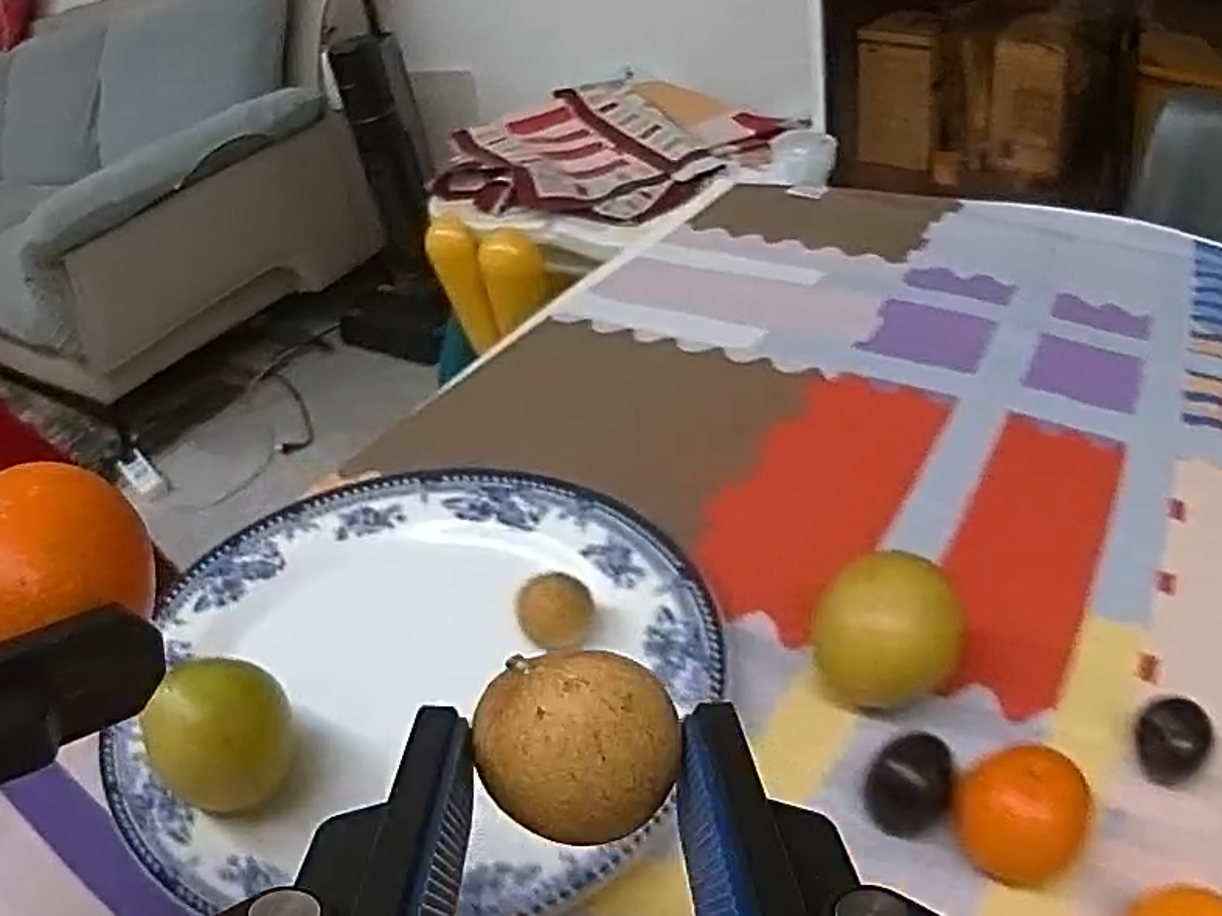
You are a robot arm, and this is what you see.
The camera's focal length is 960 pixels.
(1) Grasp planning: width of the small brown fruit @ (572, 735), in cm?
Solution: 2.5 centimeters
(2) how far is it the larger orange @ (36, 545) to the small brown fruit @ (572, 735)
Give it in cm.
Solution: 8.7 centimeters
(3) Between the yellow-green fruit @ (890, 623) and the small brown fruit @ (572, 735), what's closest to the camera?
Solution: the small brown fruit
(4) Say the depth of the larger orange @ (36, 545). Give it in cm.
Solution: 13.0 centimeters
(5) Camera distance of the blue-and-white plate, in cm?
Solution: 35.8 centimeters
